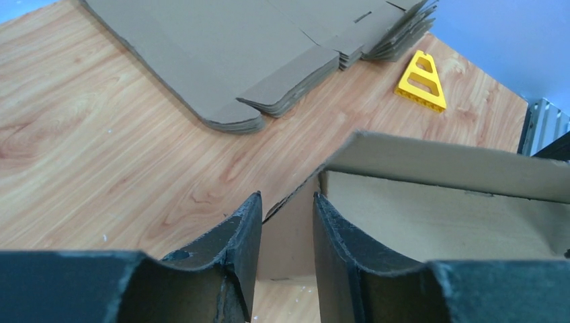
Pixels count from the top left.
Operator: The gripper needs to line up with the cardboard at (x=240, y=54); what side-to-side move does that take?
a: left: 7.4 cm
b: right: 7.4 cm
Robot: a
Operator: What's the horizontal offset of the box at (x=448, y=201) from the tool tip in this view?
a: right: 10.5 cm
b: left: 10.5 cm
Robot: a
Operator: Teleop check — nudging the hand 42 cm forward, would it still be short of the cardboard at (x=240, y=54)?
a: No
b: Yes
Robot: a
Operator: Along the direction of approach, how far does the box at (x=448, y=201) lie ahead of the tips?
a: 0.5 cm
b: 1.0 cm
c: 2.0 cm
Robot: c
